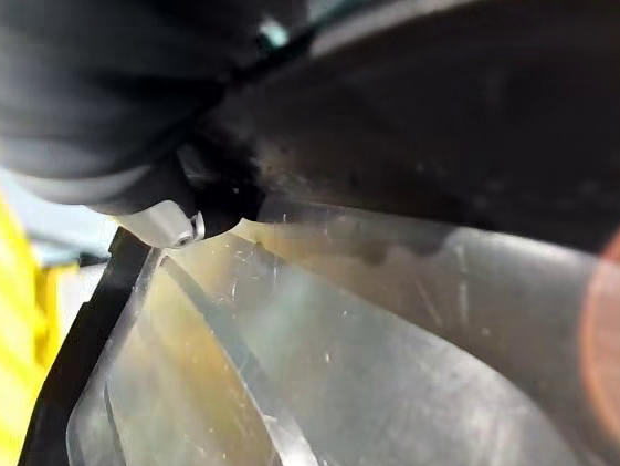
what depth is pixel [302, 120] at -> 7.6cm.
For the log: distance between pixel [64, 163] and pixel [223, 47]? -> 3.9cm.
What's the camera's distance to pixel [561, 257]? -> 6.6cm.
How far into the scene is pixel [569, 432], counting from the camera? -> 6.1cm.
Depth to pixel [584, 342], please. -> 6.1cm.
